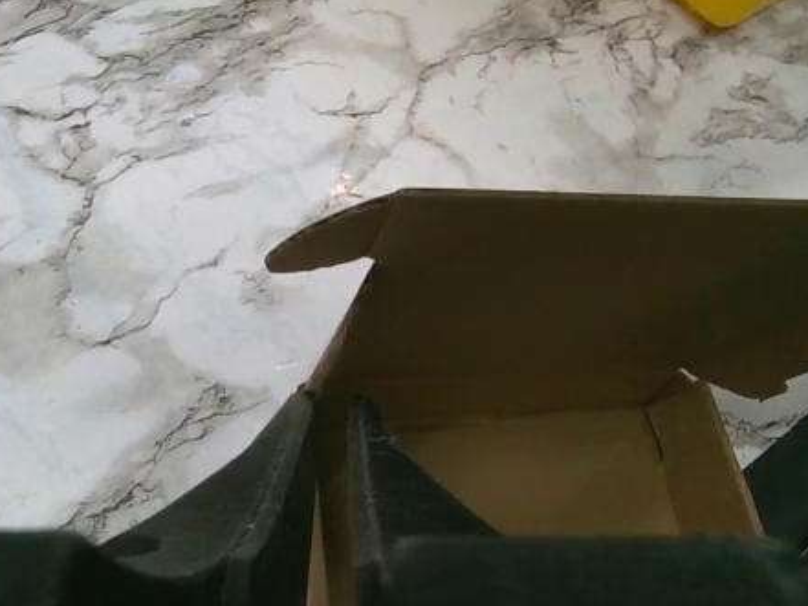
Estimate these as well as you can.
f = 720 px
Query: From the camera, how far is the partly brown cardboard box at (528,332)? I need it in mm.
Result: That's 172mm.
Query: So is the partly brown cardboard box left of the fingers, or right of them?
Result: Easy: right.
